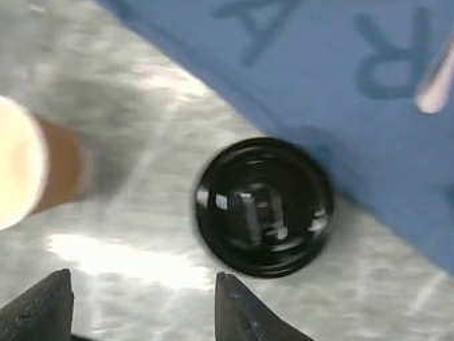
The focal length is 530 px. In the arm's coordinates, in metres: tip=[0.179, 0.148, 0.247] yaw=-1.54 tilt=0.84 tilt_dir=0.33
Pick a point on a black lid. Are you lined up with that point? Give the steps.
Black lid: pixel (263, 200)
Where the gripper would land if lowered straight down: (256, 222)
Offset right in the picture ≈ 0.004 m
Offset up in the picture ≈ 0.015 m
Picture right, in the arm's axes = (cos(yaw), sin(yaw)) = (cos(-1.54), sin(-1.54)) = (0.031, -1.000)
Picture up, in the arm's axes = (-sin(yaw), cos(yaw)) = (1.000, 0.031)
Move = offset right × picture right + offset up × picture up = 0.004 × (0.031, -1.000) + 0.015 × (1.000, 0.031) = (0.015, -0.004) m
Goal = tip + move = (0.179, 0.148) + (0.015, -0.004) = (0.194, 0.144) m
Distance to move = √(0.015² + (-0.004)²) = 0.016 m
Lined up (within 0.02 m)? 0.016 < 0.02, so yes
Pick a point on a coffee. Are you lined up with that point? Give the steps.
Coffee: pixel (2, 164)
Where the gripper would land if lowered straight down: (256, 222)
Offset right in the picture ≈ -0.206 m
Offset up in the picture ≈ 0.040 m
Picture right, in the arm's axes = (cos(yaw), sin(yaw)) = (cos(-1.54), sin(-1.54)) = (0.031, -1.000)
Picture up, in the arm's axes = (-sin(yaw), cos(yaw)) = (1.000, 0.031)
Move = offset right × picture right + offset up × picture up = -0.206 × (0.031, -1.000) + 0.040 × (1.000, 0.031) = (0.034, 0.207) m
Goal = tip + move = (0.179, 0.148) + (0.034, 0.207) = (0.213, 0.355) m
Distance to move = √(0.034² + 0.207²) = 0.210 m
Lined up (within 0.02 m)? 0.210 ≥ 0.02, so no
